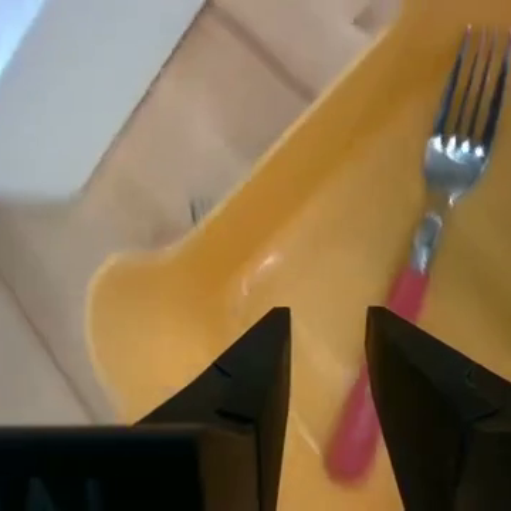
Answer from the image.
[request] Moving the red-handled fork at (459, 146) the greatest distance sideways to touch a side border, which border, right or left, would it touch?
[reply] left
[request] Assuming grippers parked at each side edge of the image and the closer one picks things up, will the left gripper pick up the red-handled fork at (459, 146)?
[reply] no
